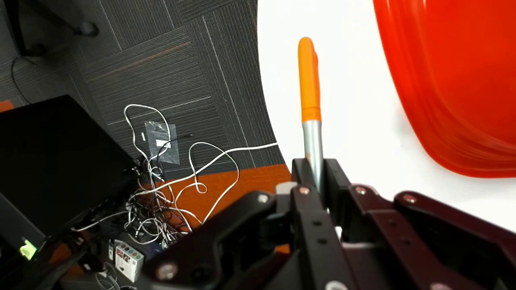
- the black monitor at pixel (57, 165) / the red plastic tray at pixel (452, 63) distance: 136.7 cm
